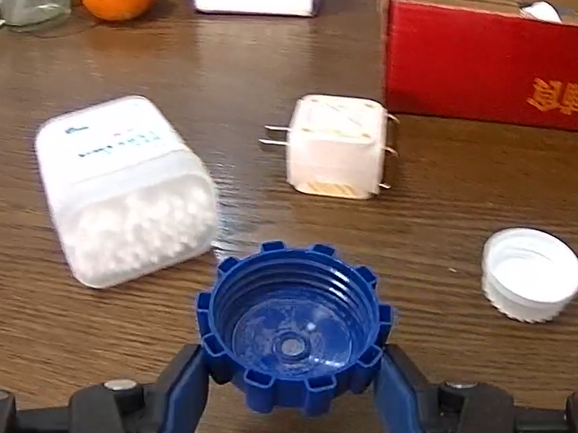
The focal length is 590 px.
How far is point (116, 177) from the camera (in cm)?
22.4
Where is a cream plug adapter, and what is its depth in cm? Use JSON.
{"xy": [338, 147], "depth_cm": 26.6}
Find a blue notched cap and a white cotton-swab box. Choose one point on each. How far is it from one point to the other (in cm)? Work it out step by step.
Blue notched cap: at (294, 326), depth ~ 16.5 cm
White cotton-swab box: at (126, 188), depth ~ 22.2 cm
Offset in the image plane ~ 7.7 cm
Depth offset = 22.2 - 16.5 = 5.7 cm
Total distance = sqrt(offset in the image plane**2 + depth offset**2) = sqrt(7.7**2 + 5.7**2) = 9.6 cm
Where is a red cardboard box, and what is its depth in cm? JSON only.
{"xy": [574, 73], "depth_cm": 30.6}
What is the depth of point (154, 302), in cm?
23.2
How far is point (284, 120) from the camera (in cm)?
33.7
